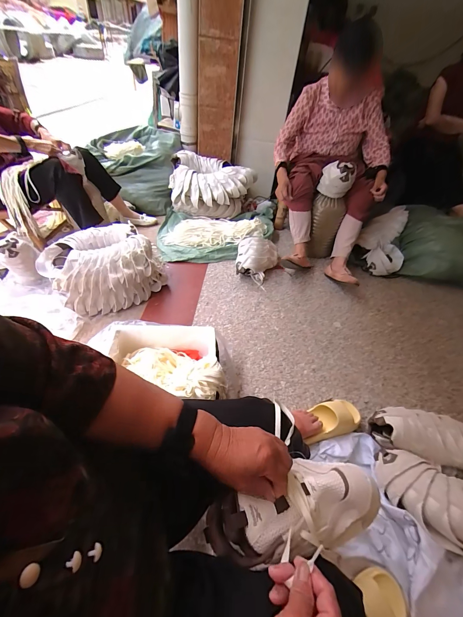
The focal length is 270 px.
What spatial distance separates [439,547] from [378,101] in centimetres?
163.7

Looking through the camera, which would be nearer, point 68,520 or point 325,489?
point 68,520

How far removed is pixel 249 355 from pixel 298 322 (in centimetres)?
29.6

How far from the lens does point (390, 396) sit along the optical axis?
3.225 feet

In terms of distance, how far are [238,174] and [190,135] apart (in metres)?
0.652

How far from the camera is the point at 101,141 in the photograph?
79.86 inches

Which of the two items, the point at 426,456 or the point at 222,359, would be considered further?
the point at 222,359

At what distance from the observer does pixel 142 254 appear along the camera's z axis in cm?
114.0

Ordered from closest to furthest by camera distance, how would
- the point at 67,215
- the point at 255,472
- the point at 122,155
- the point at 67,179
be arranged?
the point at 255,472, the point at 67,179, the point at 67,215, the point at 122,155

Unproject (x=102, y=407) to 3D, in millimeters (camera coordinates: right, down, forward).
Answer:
(-143, 110, 303)

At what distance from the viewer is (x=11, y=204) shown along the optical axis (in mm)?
1405

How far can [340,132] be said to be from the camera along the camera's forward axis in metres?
1.333

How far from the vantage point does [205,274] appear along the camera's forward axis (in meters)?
1.387

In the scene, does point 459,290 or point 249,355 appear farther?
point 459,290

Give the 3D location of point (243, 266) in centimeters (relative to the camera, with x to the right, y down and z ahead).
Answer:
(6.0, -20.1, 131.2)

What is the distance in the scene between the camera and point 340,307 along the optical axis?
4.206 ft

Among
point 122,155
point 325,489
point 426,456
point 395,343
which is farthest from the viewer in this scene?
point 122,155

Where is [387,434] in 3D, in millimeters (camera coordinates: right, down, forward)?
(463, 374, 808)

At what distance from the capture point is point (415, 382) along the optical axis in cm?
103.0

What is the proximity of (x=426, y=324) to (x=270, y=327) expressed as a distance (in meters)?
0.729

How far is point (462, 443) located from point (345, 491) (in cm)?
64.6

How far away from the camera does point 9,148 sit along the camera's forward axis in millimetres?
1249

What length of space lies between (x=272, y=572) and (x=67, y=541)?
0.223 metres
